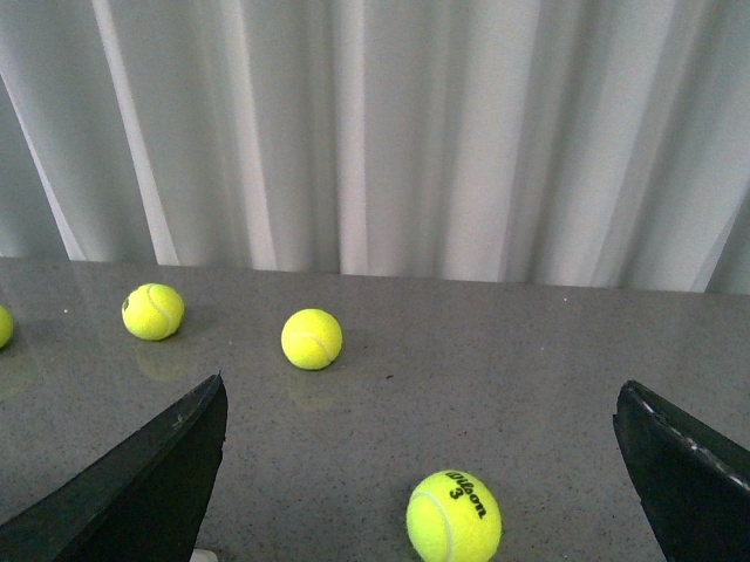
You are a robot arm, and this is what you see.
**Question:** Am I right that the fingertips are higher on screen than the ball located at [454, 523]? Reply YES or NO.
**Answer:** YES.

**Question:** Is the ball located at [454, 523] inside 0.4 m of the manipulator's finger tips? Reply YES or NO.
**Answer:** YES.

